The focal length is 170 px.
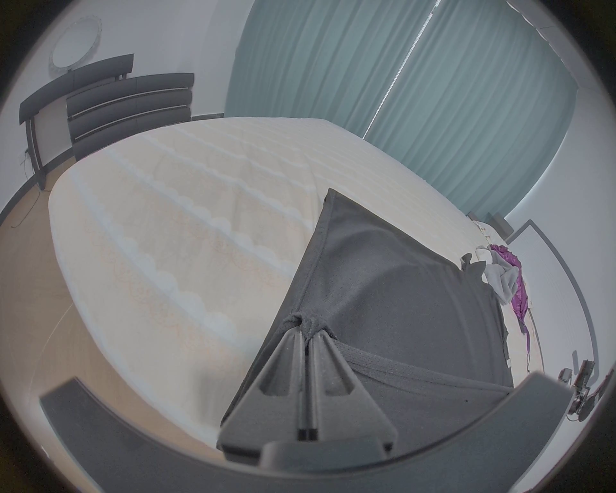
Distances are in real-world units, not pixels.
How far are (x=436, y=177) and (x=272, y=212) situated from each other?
5.662 ft

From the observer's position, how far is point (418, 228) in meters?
0.359

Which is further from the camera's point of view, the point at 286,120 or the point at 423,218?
the point at 286,120

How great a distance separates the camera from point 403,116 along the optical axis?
1.053 metres

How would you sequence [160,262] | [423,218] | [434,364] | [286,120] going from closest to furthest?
[160,262], [434,364], [423,218], [286,120]

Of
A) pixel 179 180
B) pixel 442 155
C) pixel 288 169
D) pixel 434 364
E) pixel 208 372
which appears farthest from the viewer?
pixel 442 155

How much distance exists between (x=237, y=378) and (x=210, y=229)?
5.34 inches

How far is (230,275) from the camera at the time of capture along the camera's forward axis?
0.448 feet

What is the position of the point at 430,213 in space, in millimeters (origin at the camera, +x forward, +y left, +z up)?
(489, -424, 114)

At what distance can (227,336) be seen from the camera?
0.107 metres

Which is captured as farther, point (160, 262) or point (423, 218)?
point (423, 218)

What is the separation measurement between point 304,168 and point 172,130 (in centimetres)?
31.7

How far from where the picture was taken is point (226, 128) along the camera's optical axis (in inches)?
13.63

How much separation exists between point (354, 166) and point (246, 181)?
35.7cm

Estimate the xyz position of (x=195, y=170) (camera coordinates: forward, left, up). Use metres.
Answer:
(0.202, 0.164, 0.111)

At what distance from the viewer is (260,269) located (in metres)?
0.151

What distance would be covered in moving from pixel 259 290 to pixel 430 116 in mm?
1751

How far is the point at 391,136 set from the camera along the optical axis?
3.918 ft

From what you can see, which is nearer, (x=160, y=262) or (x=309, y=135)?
(x=160, y=262)

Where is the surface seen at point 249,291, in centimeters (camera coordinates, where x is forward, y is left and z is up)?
(13.5, 4.9, -3.8)

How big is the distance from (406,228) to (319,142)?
0.415m

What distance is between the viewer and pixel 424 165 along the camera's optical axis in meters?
1.220

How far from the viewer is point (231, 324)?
11.3 centimetres
